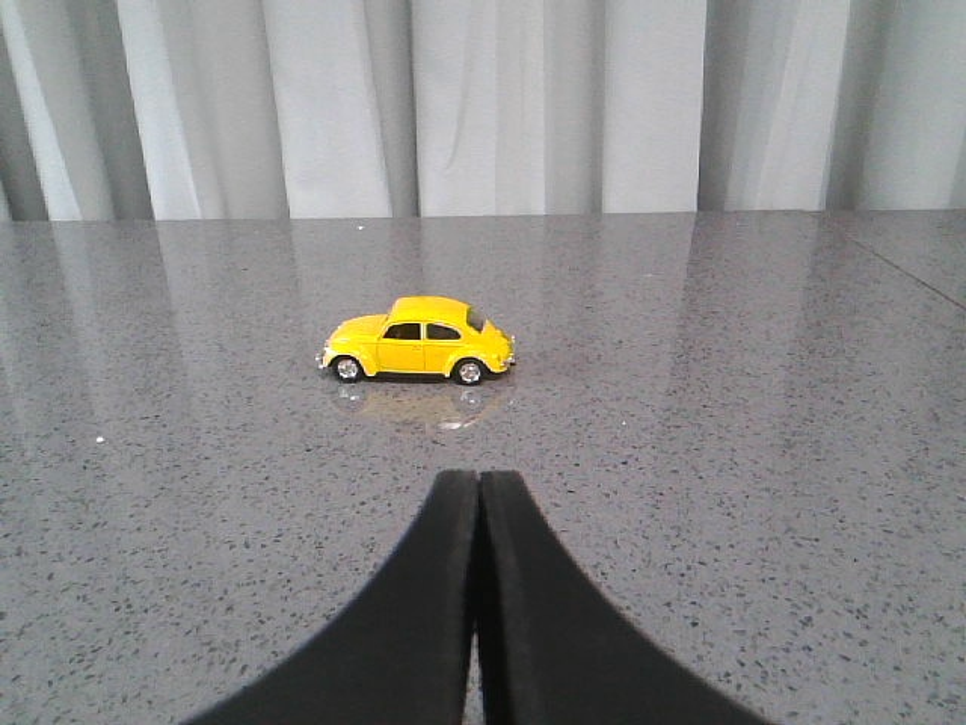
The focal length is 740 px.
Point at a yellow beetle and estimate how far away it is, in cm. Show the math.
Position in the image: (433, 336)
Edges: (330, 337), (514, 342)
Size in pixels = sqrt((514 - 330)**2 + (342 - 337)**2) = 184 px
Actual size ~ 10.4 cm
Depth = focal length * actual size / size in pixels = 740 * 10.4 / 184 = 41.8 cm
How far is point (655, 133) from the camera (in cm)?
71.3
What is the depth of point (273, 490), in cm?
32.3
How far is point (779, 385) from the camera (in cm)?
40.8
